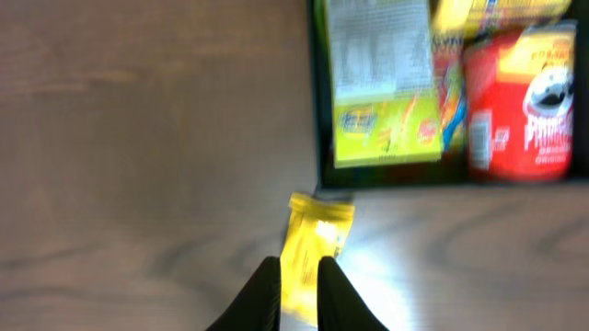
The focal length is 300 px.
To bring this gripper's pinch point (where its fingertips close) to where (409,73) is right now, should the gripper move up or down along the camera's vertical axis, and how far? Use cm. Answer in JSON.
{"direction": "up", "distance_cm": 10.5}

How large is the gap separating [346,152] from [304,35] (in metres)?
0.129

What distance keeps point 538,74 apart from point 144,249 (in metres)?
0.408

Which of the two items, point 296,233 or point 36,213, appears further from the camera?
point 36,213

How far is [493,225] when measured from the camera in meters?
0.287

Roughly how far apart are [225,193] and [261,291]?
0.867 ft

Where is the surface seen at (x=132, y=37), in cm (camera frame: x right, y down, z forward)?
(-17.7, -13.9, 31.9)

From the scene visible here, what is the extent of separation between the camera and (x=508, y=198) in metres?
0.282

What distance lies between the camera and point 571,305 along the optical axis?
0.284 m

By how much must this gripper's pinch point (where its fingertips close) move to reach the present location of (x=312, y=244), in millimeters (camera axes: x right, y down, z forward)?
(15, 42, 194)

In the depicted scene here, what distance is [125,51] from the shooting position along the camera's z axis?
322mm

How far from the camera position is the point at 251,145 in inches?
12.32

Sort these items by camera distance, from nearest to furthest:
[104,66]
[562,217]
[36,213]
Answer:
[562,217] < [104,66] < [36,213]

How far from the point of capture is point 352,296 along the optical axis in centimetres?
6.7

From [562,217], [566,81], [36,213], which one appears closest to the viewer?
[566,81]

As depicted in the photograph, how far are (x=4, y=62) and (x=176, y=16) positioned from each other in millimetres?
222

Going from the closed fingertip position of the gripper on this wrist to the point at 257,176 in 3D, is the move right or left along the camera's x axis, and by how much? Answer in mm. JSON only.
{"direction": "left", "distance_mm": 42}

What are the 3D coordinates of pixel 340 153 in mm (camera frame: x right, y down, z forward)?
(36, -11, 251)

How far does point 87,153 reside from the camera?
344 mm

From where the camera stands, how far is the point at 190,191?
1.083 ft

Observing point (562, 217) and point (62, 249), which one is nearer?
point (562, 217)

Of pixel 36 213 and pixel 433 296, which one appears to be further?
pixel 36 213

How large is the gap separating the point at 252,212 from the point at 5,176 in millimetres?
317

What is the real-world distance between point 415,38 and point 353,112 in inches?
2.82

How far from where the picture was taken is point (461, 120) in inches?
9.84

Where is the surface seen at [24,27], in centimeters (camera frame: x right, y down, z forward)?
(-31.1, -15.8, 33.7)

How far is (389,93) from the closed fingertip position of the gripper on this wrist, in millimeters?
181
